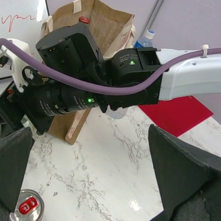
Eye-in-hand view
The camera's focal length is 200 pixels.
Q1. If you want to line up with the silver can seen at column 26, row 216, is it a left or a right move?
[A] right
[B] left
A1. [B]

